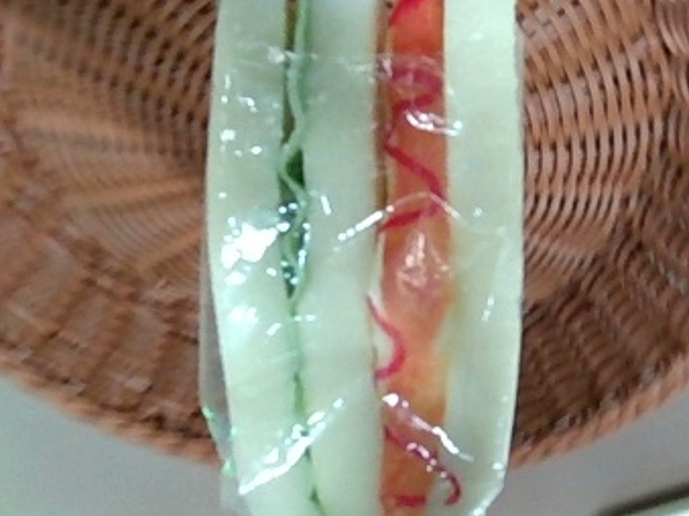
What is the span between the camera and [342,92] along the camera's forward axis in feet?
0.427

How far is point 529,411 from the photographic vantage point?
308mm

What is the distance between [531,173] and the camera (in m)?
0.256

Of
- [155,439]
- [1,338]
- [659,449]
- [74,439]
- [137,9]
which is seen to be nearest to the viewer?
[137,9]

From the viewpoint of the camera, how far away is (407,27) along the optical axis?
0.130 meters

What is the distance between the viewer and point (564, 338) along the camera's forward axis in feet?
0.995

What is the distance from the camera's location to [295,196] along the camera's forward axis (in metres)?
0.130

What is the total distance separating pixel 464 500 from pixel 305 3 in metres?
0.086

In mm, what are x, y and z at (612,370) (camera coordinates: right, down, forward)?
(101, 42, 285)

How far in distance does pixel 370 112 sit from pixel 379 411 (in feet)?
0.158

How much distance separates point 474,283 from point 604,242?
0.576ft

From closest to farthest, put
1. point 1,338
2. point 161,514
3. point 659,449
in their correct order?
point 1,338
point 659,449
point 161,514

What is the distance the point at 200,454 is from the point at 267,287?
0.218 metres

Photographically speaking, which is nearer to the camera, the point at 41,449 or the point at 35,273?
the point at 35,273

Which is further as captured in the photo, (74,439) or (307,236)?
(74,439)

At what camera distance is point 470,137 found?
0.127 meters

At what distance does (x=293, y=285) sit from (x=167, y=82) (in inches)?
5.92

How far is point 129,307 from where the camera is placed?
32.5 centimetres

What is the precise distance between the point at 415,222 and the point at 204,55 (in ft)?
0.479

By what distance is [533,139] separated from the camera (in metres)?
0.247

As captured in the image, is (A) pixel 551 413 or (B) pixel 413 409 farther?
(A) pixel 551 413

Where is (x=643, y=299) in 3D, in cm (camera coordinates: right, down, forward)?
(10.9, 1.5, 27.4)

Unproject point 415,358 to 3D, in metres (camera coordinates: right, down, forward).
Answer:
(0.012, 0.016, 0.126)
